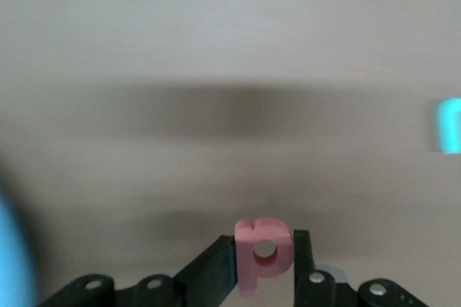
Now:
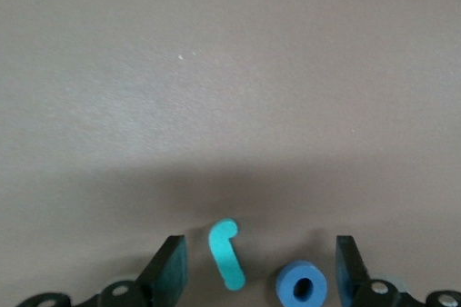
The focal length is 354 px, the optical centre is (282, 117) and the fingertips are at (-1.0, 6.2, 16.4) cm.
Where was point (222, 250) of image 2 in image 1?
[446, 120]
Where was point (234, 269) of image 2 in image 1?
[457, 137]
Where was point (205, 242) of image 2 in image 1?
[433, 112]
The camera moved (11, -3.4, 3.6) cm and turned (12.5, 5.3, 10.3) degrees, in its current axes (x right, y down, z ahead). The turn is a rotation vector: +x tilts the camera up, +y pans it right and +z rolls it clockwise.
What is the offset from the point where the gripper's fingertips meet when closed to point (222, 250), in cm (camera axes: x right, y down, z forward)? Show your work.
Match in image 1: (446, 120)
Lens distortion: small
With the camera's turn undone = (446, 120) rotated by (-12.5, -5.3, -10.3) degrees = (415, 170)
Disparity in x = 415 - 222 = 193 px
Pixels from centre = 415 - 282 = 133 px
Depth = (focal length * move right - pixels from centre * move ahead) / disparity = (354 * 11 - 133 * 3.6) / 193 = (3894 - 478.8) / 193 = 3415.2 / 193 = 17.7 cm
Right of the camera = (x - centre x) * depth / focal length = (222 - 282) * 17.7 / 354 = -3.0 cm
Down from the camera = (y - centre y) * depth / focal length = (250 - 117) * 17.7 / 354 = 6.6 cm
Offset = (right, down, depth) - fingertips = (-3.0, 6.6, 17.7) - (-1.0, 6.2, 16.4) = (-2.0, 0.4, 1.3) cm
Would closing now pinch that exact spot? maybe
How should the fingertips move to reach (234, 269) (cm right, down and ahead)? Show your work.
Match in image 1: (457, 137)
Lens distortion: small
With the camera's turn undone = (457, 137) rotated by (-12.5, -5.3, -10.3) degrees = (430, 185)
Disparity in x = 430 - 234 = 196 px
Pixels from centre = 430 - 282 = 148 px
Depth = (focal length * move right - pixels from centre * move ahead) / disparity = (354 * 11 - 148 * 3.6) / 196 = (3894 - 532.8) / 196 = 3361.2 / 196 = 17.1 cm
Right of the camera = (x - centre x) * depth / focal length = (234 - 282) * 17.1 / 354 = -2.3 cm
Down from the camera = (y - centre y) * depth / focal length = (269 - 117) * 17.1 / 354 = 7.3 cm
Offset = (right, down, depth) - fingertips = (-2.3, 7.3, 17.1) - (-1.0, 6.2, 16.4) = (-1.3, 1.1, 0.7) cm
Would closing now pinch that exact spot? maybe
